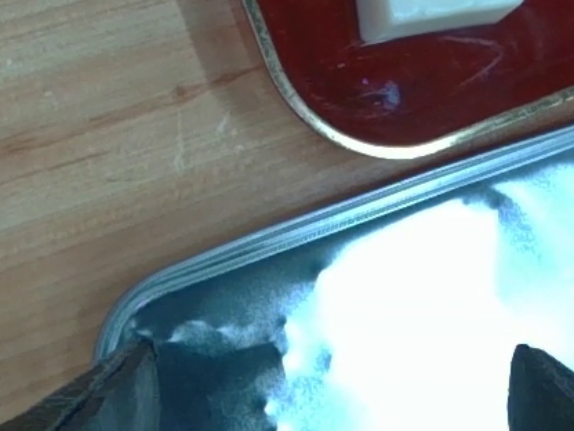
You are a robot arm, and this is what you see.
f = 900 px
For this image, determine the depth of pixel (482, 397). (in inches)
It's roughly 8.5 in from the lens.
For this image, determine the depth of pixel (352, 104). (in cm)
About 20.5 cm from the camera.
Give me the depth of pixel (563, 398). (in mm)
Approximately 114 mm.
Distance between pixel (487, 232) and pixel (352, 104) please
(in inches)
Looks like 1.8 in.
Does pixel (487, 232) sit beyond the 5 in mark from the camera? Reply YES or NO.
YES
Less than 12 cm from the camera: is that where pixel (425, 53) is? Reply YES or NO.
NO
